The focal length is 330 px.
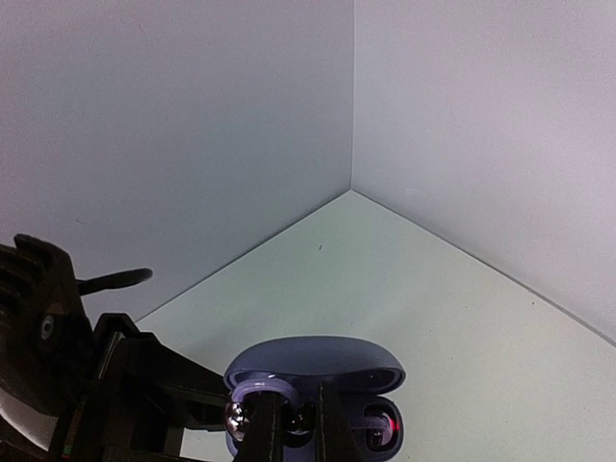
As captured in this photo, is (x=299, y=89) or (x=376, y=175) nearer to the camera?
(x=299, y=89)

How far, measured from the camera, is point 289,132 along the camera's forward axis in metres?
0.592

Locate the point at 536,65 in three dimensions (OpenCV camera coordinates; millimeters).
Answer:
(351, -247, 364)

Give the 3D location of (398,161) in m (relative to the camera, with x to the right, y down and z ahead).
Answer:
(0.206, -0.149, 0.668)

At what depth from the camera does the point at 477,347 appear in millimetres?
459

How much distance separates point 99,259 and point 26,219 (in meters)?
0.132

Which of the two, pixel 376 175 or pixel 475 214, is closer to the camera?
pixel 475 214

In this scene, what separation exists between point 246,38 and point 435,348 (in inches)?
22.03

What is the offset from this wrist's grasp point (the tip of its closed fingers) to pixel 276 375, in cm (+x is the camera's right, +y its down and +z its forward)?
(-0.7, -0.6, 0.5)

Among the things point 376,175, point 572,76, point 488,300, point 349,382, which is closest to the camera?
point 349,382

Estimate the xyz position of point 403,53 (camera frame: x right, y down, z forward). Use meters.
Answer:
(0.188, -0.327, 0.527)

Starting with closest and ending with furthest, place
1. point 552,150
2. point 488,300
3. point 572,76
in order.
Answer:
point 572,76, point 552,150, point 488,300

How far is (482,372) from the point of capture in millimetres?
426

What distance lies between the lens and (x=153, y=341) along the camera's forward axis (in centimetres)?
13.3

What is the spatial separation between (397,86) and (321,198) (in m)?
0.302

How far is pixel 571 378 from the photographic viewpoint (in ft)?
1.251

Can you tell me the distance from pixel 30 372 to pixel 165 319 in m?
0.520

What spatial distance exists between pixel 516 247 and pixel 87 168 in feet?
2.383

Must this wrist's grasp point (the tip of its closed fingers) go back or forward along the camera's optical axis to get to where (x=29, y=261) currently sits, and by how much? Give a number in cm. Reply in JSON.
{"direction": "back", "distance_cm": 3.3}

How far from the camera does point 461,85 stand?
1.575 feet

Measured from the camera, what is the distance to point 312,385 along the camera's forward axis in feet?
0.325

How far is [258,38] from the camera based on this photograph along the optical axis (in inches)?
17.76

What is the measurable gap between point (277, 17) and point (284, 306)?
18.85 inches

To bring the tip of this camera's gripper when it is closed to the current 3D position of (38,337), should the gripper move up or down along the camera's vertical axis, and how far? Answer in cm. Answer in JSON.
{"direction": "up", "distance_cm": 2.6}

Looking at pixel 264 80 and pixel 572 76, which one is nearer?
pixel 572 76

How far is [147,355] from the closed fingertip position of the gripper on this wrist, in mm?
73

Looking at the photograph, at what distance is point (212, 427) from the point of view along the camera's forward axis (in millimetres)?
142
